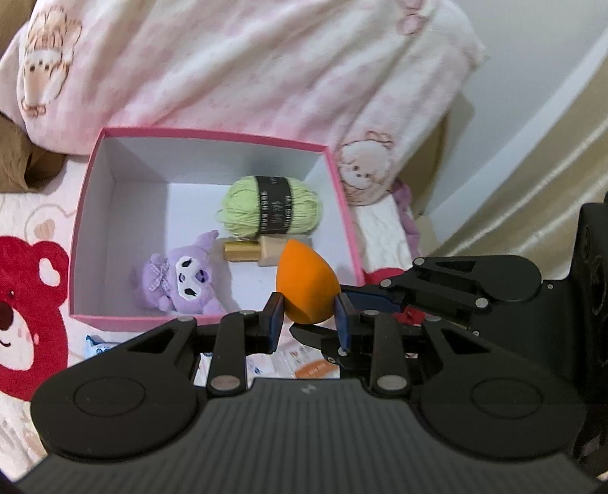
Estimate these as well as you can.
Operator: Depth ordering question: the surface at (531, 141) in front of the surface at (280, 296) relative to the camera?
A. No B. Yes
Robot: A.
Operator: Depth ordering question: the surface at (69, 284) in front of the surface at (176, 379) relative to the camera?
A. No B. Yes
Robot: A.
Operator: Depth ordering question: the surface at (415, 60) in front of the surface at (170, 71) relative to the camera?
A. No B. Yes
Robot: A.
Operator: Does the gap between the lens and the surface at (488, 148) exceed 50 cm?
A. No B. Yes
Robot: B.
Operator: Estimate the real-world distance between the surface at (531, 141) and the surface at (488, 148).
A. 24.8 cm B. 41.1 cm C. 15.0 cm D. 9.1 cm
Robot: C.
